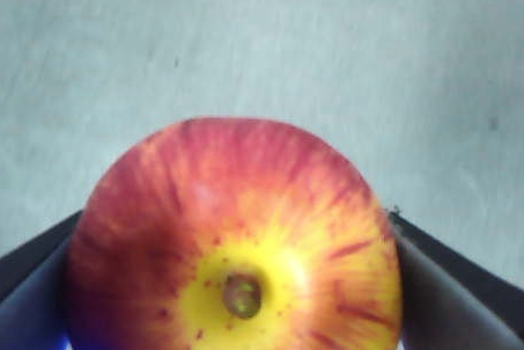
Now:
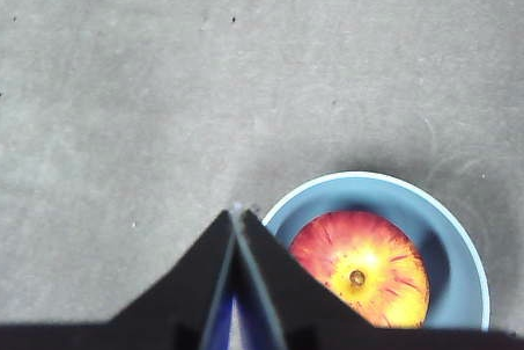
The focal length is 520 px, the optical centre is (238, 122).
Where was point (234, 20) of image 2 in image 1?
[176, 64]
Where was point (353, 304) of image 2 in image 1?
[249, 339]
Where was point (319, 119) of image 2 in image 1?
hidden
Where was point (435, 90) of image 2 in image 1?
hidden
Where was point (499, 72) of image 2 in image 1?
[389, 148]
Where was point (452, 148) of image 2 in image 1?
hidden
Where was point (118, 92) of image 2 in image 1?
[62, 114]
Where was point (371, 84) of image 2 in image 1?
hidden
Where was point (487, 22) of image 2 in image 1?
[386, 104]
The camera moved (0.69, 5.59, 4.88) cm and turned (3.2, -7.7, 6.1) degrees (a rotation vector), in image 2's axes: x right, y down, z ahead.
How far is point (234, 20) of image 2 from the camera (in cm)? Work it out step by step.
In image 1: (176, 64)
Lens distortion: small
Without the rotation = (176, 64) rotated by (-3.2, 7.7, -6.1) degrees = (242, 97)
Parallax in y = 97 - 20 = 77 px
Pixels from centre = 97 - 122 = -25 px
Depth = (focal length * move down - pixels from centre * move ahead) / parallax = (520 * 5.59 - (-25) * 4.88) / 77 = (2906.8 - (-122)) / 77 = 3028.8 / 77 = 39.3 cm
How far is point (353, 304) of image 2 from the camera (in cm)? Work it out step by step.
In image 1: (249, 339)
Lens distortion: small
Without the rotation = (249, 339) rotated by (-3.2, 7.7, -6.1) degrees = (346, 371)
Parallax in y = 371 - 304 = 67 px
Pixels from centre = 371 - 122 = 249 px
Depth = (focal length * move down - pixels from centre * move ahead) / parallax = (520 * 5.59 - 249 * 4.88) / 67 = (2906.8 - 1215.12) / 67 = 1691.68 / 67 = 25.2 cm
